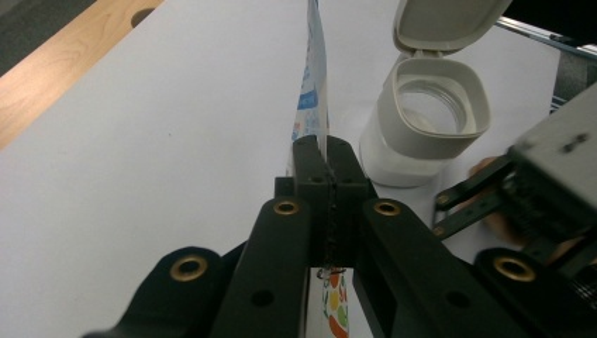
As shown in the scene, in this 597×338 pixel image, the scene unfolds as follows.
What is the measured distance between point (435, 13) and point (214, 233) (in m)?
0.26

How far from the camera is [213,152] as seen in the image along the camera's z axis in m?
0.32

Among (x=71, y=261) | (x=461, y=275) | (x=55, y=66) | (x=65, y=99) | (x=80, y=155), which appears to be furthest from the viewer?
(x=55, y=66)

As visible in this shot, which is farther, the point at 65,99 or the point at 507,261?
the point at 65,99

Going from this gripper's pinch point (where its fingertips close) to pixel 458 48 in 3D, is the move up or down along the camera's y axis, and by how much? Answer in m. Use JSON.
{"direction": "up", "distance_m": 0.102}

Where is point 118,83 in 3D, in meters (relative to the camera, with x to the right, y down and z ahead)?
(-0.203, -0.097, 0.343)

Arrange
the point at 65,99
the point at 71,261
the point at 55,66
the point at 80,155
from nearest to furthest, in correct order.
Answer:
the point at 71,261, the point at 80,155, the point at 65,99, the point at 55,66

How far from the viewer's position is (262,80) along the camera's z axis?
14.08 inches

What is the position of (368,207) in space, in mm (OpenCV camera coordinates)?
(18, 10, 79)

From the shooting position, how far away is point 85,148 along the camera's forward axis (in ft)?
1.01

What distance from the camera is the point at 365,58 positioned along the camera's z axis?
0.38 m

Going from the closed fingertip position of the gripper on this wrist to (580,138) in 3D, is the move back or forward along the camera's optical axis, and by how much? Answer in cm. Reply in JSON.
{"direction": "forward", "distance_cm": 3.3}

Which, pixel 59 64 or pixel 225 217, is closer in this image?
pixel 225 217

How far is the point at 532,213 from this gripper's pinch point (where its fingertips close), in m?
0.15

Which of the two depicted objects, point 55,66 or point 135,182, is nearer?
point 135,182

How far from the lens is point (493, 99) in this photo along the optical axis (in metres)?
0.38

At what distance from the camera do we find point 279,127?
334 mm

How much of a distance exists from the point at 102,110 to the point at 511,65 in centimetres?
50.4

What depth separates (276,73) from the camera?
364mm

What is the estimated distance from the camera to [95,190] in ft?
0.95

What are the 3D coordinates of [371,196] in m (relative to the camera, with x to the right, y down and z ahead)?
(0.022, 0.008, 0.092)

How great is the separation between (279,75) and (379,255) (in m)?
0.33

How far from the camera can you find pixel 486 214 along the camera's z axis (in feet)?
0.67

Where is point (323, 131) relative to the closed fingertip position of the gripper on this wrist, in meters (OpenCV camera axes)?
(0.000, -0.017, 0.007)

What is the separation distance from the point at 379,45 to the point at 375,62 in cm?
3.0

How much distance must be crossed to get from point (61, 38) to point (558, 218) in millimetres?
540

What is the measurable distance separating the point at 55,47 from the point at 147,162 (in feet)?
0.75
